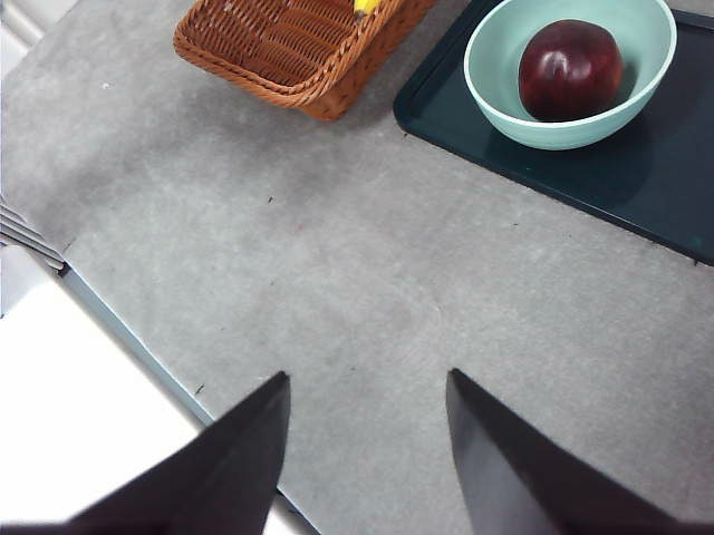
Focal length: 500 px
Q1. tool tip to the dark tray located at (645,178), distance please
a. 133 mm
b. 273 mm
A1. b. 273 mm

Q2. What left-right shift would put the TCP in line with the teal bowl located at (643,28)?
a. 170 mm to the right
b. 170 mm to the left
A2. a. 170 mm to the right

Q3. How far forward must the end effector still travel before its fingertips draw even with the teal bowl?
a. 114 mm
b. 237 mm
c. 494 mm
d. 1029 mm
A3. b. 237 mm

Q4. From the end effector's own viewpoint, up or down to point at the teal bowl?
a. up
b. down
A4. a. up

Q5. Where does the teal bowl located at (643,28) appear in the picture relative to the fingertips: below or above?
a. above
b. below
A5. a. above

